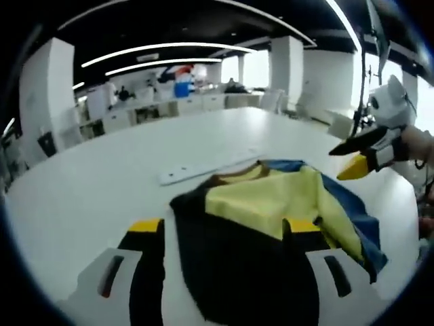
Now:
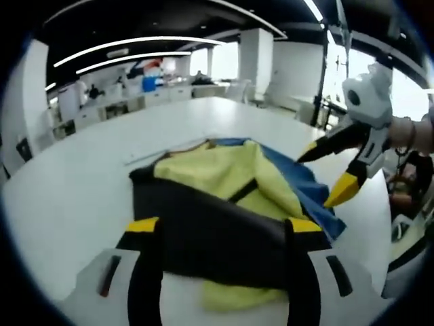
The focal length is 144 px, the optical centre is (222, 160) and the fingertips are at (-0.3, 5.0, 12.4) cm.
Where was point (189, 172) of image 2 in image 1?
[250, 209]
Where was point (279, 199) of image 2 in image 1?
[342, 240]
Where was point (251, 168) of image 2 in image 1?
[314, 202]
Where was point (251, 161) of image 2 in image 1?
[313, 194]
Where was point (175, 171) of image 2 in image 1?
[234, 207]
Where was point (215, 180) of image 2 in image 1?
[277, 217]
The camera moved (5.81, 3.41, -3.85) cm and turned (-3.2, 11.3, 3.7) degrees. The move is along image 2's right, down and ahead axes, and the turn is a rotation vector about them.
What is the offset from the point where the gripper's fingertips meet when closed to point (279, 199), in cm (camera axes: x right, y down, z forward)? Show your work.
In image 1: (342, 240)
Lens distortion: too large to triangulate
Estimated depth ≈ 19.3 cm
Right of the camera ≈ 8.2 cm
Down from the camera ≈ 5.7 cm
Offset = (right, down, depth) − fingertips = (8.2, 5.7, 19.3) − (-0.3, 5.0, 12.4) = (8.5, 0.7, 6.9) cm
Between the fingers? no
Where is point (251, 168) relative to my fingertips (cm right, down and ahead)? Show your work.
In image 1: (314, 202)
Lens distortion: too large to triangulate
Estimated depth ≈ 27.3 cm
Right of the camera = (x − centre x) × depth ÷ focal length = (251 − 222) × 27.3 ÷ 144 = 5.5 cm
Down from the camera = (y − centre y) × depth ÷ focal length = (168 − 160) × 27.3 ÷ 144 = 1.5 cm
Offset = (right, down, depth) − fingertips = (5.5, 1.5, 27.3) − (-0.3, 5.0, 12.4) = (5.8, -3.5, 14.9) cm
Between the fingers? no
